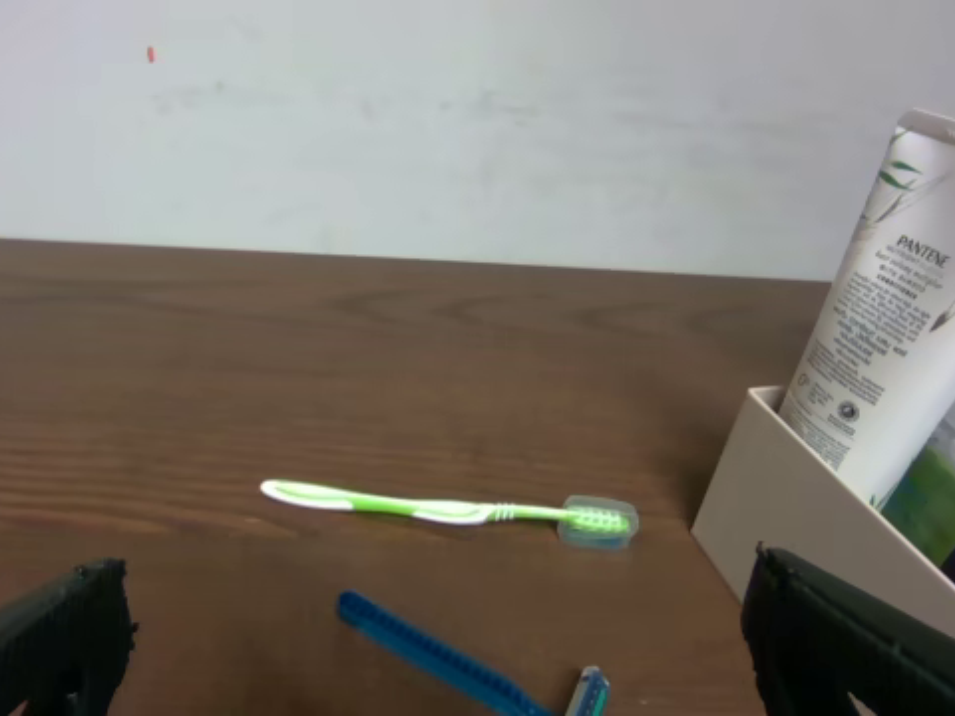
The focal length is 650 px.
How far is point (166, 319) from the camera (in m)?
0.494
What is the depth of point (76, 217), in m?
0.589
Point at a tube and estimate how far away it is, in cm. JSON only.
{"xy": [952, 247], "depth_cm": 21.6}
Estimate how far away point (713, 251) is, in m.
0.620
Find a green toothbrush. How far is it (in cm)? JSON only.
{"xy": [599, 520], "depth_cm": 31.5}
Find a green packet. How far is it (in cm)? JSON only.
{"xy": [934, 510], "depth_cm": 24.6}
